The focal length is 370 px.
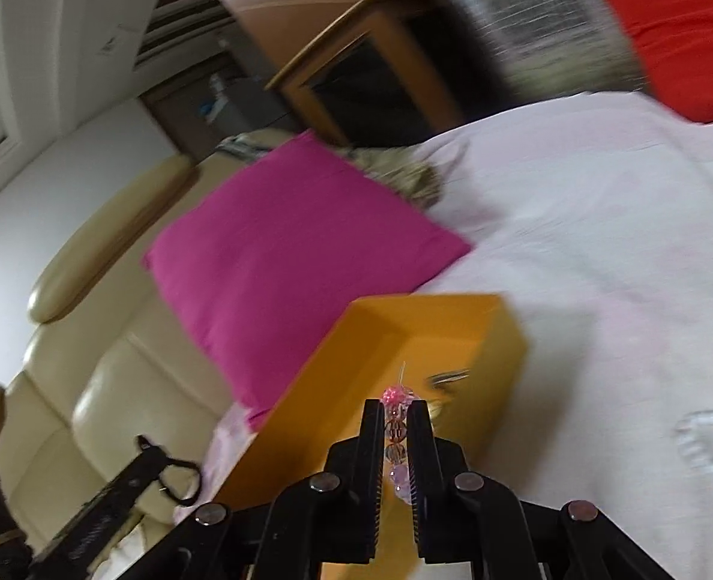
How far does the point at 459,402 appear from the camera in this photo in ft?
0.72

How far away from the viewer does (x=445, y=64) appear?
780 mm

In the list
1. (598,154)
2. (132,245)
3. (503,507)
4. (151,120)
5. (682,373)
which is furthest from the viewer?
(151,120)

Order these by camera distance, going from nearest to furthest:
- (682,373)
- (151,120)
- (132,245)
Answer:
(682,373)
(132,245)
(151,120)

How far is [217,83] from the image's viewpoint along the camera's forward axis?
358.1cm

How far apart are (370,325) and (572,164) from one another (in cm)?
35.2

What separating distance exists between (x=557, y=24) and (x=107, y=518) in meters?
1.09

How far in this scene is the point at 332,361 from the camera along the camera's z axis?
39.4cm

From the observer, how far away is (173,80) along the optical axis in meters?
3.72

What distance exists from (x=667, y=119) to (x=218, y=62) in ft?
17.25

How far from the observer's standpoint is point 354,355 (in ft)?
1.34

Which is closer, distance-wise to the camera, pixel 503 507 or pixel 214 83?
pixel 503 507

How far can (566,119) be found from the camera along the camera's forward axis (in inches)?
17.91

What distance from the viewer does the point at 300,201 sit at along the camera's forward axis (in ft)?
1.66

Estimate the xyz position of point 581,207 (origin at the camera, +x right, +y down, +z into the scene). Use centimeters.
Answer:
(28.4, -11.1, 40.2)

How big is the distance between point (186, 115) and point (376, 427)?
485.1 cm

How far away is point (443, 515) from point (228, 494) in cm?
32.8

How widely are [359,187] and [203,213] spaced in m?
0.24

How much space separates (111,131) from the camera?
3238 mm

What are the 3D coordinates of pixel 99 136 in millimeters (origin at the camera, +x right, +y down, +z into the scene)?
(-2909, -1750, 3151)

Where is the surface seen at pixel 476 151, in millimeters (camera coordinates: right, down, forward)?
(191, -229, 550)

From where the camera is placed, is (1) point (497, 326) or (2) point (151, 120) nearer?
(1) point (497, 326)

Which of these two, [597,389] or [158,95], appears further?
[158,95]
